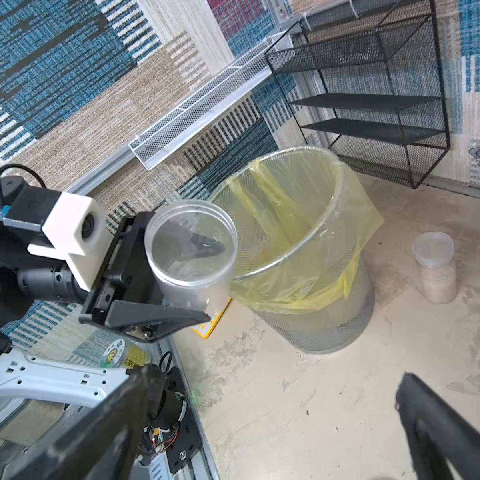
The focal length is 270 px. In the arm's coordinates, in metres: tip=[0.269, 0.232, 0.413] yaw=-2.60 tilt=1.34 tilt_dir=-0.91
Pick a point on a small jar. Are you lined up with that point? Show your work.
Small jar: pixel (433, 244)
Going straight down, the gripper lands: below the picture
Offset right in the picture ≈ 0.138 m
Offset up in the picture ≈ 0.270 m
Picture right, in the arm's axes = (cos(yaw), sin(yaw)) = (cos(-2.60), sin(-2.60)) = (-0.857, -0.516)
Picture up, in the arm's axes = (-sin(yaw), cos(yaw)) = (0.516, -0.857)
Move = offset right × picture right + offset up × picture up = 0.138 × (-0.857, -0.516) + 0.270 × (0.516, -0.857) = (0.021, -0.303) m
New position = tip + move = (0.269, 0.232) + (0.021, -0.303) = (0.290, -0.071) m
Distance to move = √(0.021² + (-0.303)²) = 0.304 m
Lined up (within 0.02 m)? 0.304 ≥ 0.02, so no
